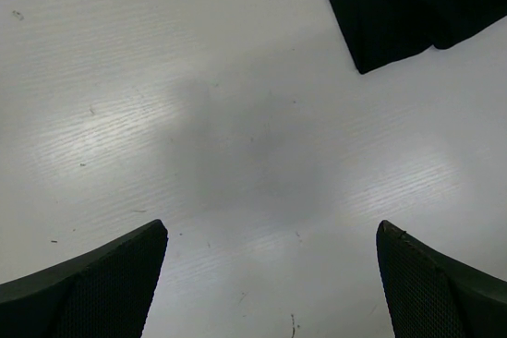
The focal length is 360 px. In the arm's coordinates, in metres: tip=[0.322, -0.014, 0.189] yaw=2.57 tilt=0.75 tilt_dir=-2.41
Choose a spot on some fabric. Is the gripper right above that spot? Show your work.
Fabric: at (397, 8)
Going straight down, the gripper lands at: (229, 170)
Gap right in the image: about 0.150 m
Gap up in the image: about 0.143 m
Image right, in the arm's axes = (cos(yaw), sin(yaw)) = (cos(2.57), sin(2.57)) = (-0.841, 0.541)
Image up, in the arm's axes = (-sin(yaw), cos(yaw)) = (-0.541, -0.841)
Move = gap right * image right + gap up * image up = 0.150 * (-0.841, 0.541) + 0.143 * (-0.541, -0.841) = (-0.204, -0.039) m
New position = tip + move = (0.322, -0.014) + (-0.204, -0.039) = (0.118, -0.053) m
Length of the move = sqrt((-0.204)^2 + (-0.039)^2) = 0.208 m
Lined up (within 0.02 m)? 0.208 >= 0.02, so no
